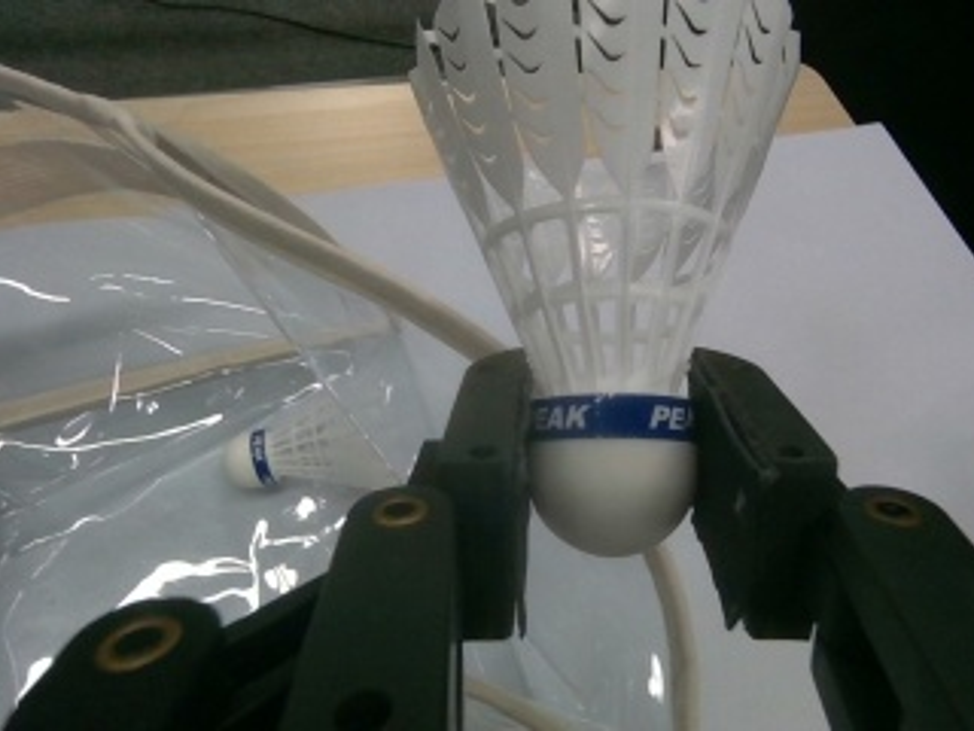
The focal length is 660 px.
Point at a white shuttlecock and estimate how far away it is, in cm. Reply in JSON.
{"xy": [308, 446], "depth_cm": 32.7}
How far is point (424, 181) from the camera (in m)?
0.421
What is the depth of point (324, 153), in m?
0.428
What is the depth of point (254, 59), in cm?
125.7
